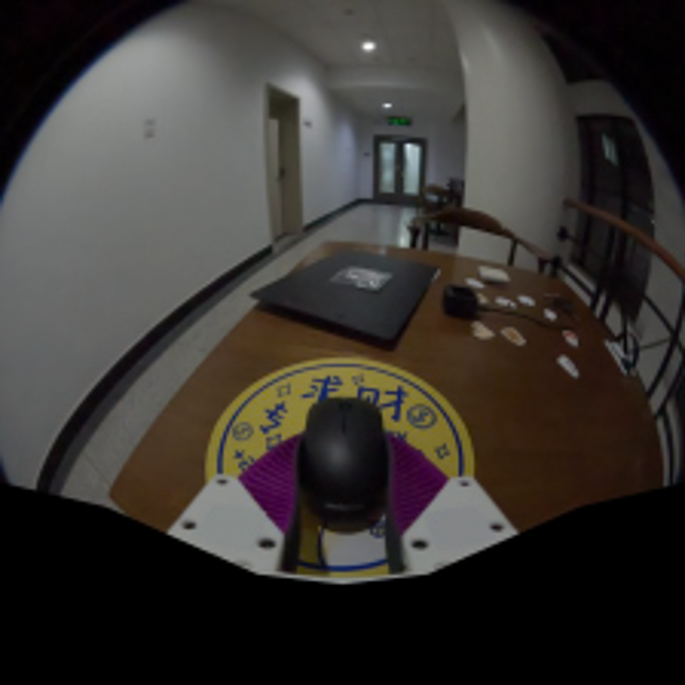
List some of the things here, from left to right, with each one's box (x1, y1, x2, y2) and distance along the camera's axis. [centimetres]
- round yellow mouse pad: [205, 358, 474, 578]; 23.2 cm
- black laptop: [251, 251, 440, 342]; 39.9 cm
- wooden chair: [407, 208, 554, 272]; 114.4 cm
- small paper sticker: [471, 321, 495, 339]; 34.9 cm
- small paper sticker: [502, 327, 526, 346]; 33.6 cm

